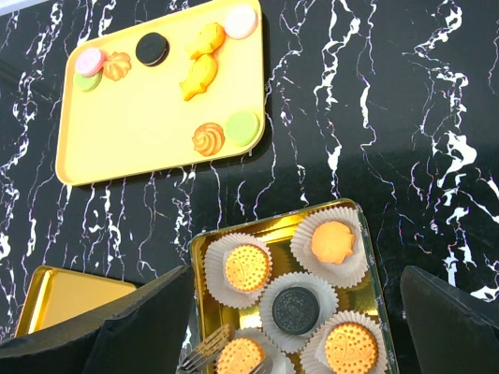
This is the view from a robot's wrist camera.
> which object is closer to the fingertips, the orange tray at <129, 126> or the black cookie at <295, 308>? just the name please.
The black cookie.
> The orange tray at <129, 126> is the target. Which way does the orange waffle cookie at <247, 264> have to move in the image to reach it, right or left?
Left.
> Starting at the orange waffle cookie at <247, 264> in the picture, would you move down or up to reach the orange tray at <129, 126>?
Up.
